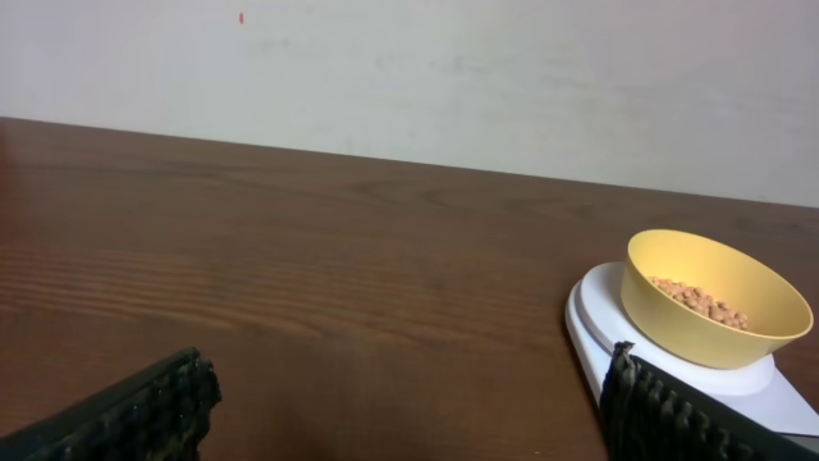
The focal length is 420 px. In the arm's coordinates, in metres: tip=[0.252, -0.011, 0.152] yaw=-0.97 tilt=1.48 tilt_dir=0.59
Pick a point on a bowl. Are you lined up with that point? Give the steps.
Bowl: at (681, 256)
Where the gripper would land if lowered vertically: below the picture
Offset right in the picture ≈ 0.236 m
Offset up in the picture ≈ 0.219 m
Picture right, in the arm's axes = (cos(yaw), sin(yaw)) = (cos(-0.97), sin(-0.97)) = (0.565, -0.825)
Picture up, in the arm's axes = (-sin(yaw), cos(yaw)) = (0.825, 0.565)
Move = offset right × picture right + offset up × picture up = 0.236 × (0.565, -0.825) + 0.219 × (0.825, 0.565) = (0.314, -0.071) m
New position = tip + move = (0.252, -0.011) + (0.314, -0.071) = (0.566, -0.082) m
Length of the move = √(0.314² + (-0.071)²) = 0.322 m
Lined up (within 0.02 m)? 0.322 ≥ 0.02, so no
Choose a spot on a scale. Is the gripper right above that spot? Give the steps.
Scale: at (751, 388)
Where the gripper would land if lowered vertically: below the picture
Offset right in the picture ≈ 0.251 m
Offset up in the picture ≈ 0.122 m
Picture right, in the arm's axes = (cos(yaw), sin(yaw)) = (cos(-0.97), sin(-0.97)) = (0.565, -0.825)
Picture up, in the arm's axes = (-sin(yaw), cos(yaw)) = (0.825, 0.565)
Move = offset right × picture right + offset up × picture up = 0.251 × (0.565, -0.825) + 0.122 × (0.825, 0.565) = (0.242, -0.138) m
New position = tip + move = (0.252, -0.011) + (0.242, -0.138) = (0.494, -0.149) m
Length of the move = √(0.242² + (-0.138)²) = 0.279 m
Lined up (within 0.02 m)? 0.279 ≥ 0.02, so no
